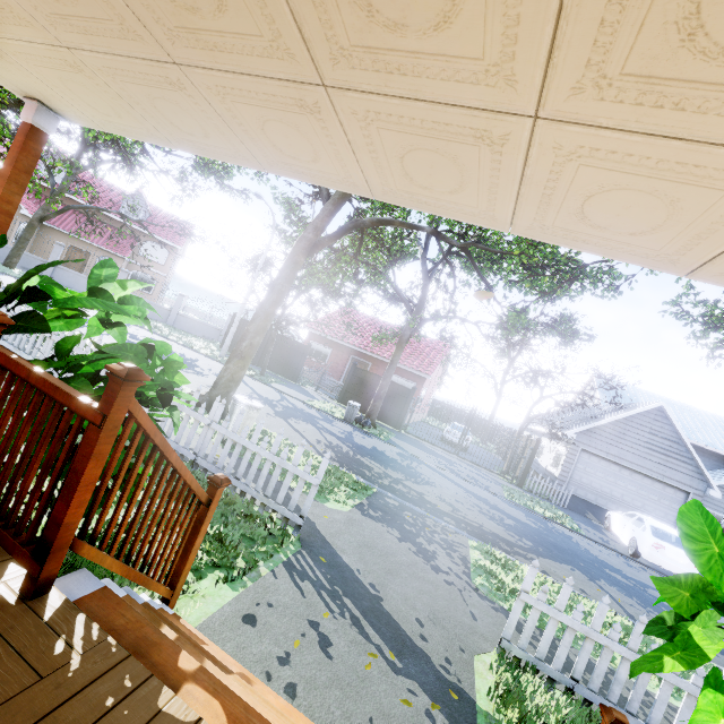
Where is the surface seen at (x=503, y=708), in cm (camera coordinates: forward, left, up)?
(342, -134, -327)

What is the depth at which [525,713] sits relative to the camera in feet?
10.9

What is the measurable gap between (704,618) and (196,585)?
11.9ft

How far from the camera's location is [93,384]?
3.41 m

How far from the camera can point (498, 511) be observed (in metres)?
11.8

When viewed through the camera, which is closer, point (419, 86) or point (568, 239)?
point (419, 86)

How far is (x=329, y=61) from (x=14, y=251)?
27.1 meters

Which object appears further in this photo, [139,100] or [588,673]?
[588,673]

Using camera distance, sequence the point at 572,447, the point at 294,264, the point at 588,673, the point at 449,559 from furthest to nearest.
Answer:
1. the point at 572,447
2. the point at 294,264
3. the point at 449,559
4. the point at 588,673

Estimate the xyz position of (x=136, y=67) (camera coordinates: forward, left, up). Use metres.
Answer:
(2.27, 1.42, 1.85)

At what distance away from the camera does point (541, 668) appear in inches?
157

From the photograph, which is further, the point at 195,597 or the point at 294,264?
the point at 294,264

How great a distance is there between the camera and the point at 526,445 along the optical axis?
18.4m

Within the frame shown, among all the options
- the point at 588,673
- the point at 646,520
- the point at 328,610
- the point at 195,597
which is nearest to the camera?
the point at 195,597

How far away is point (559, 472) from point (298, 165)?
2133 centimetres

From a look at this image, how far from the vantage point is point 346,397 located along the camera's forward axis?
21297mm

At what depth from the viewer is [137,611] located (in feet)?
6.29

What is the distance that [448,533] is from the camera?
788cm

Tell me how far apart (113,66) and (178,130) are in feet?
1.89

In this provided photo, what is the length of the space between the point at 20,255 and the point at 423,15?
90.8 ft

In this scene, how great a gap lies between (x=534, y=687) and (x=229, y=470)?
456 centimetres

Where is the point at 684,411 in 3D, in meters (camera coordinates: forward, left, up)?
(27.53, -24.56, -3.74)

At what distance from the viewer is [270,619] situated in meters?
3.25
